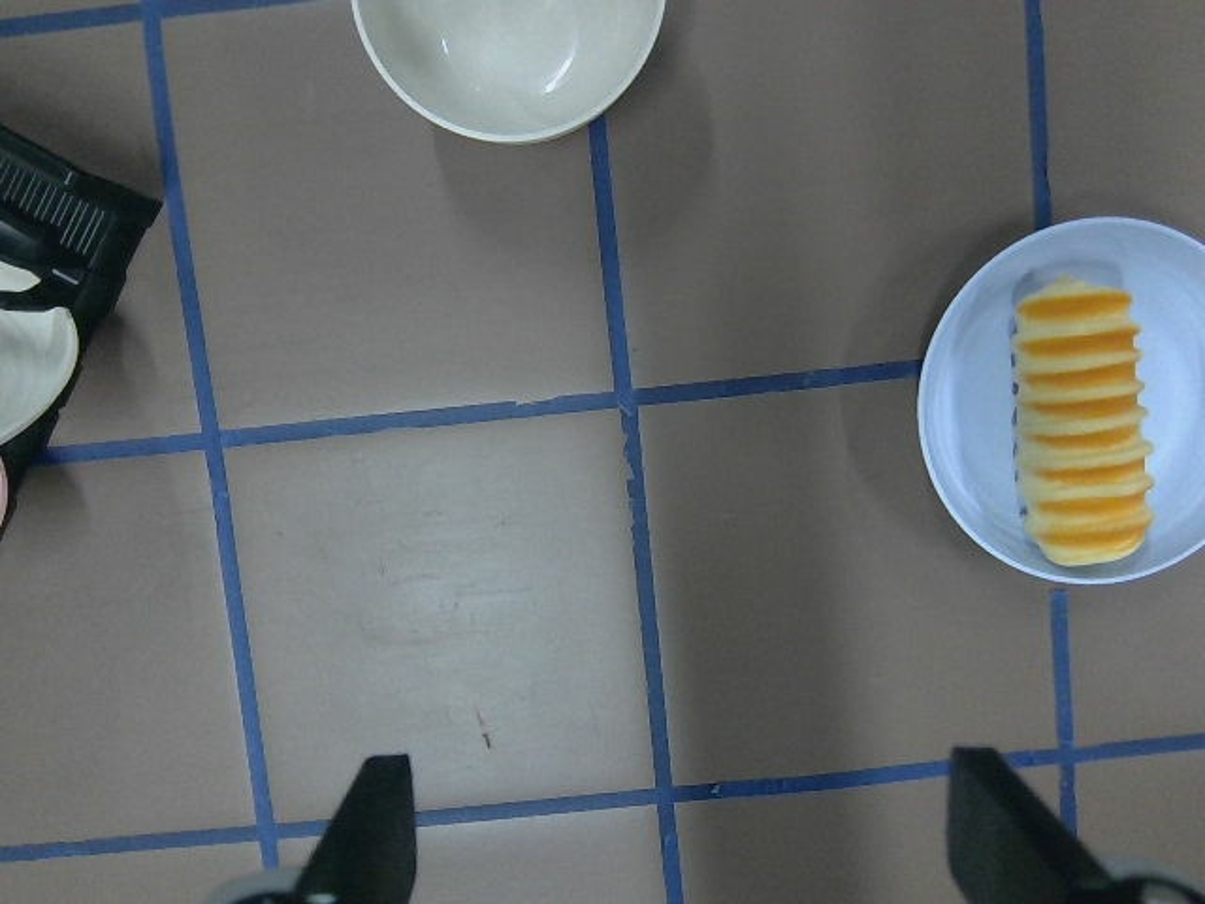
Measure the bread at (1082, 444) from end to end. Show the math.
True size ~ 15.1 cm
Endpoints: (1079, 281), (1085, 563)
Size in the image = sqrt((1085 - 1079)**2 + (563 - 281)**2) = 282 px
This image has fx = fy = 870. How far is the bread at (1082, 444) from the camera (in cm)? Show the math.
Distance = focal length * true size / size in the image = 870 * 15.1 / 282 = 46.6 cm
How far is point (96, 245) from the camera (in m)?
0.468
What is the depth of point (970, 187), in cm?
48.8
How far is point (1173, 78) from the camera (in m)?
0.482
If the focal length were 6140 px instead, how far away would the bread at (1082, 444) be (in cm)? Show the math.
Distance = focal length * true size / size in the image = 6140 * 15.1 / 282 = 328.8 cm
